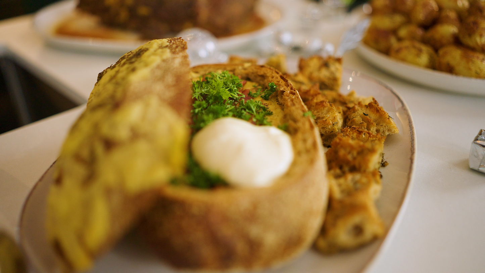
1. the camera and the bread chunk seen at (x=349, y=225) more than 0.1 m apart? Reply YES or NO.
YES.
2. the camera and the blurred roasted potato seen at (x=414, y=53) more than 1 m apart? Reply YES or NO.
NO.
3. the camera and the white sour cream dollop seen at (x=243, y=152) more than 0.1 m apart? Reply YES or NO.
YES.
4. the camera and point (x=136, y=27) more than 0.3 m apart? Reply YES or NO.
YES.
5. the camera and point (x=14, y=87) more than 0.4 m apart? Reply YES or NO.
YES.
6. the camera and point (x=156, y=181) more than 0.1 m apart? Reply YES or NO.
YES.
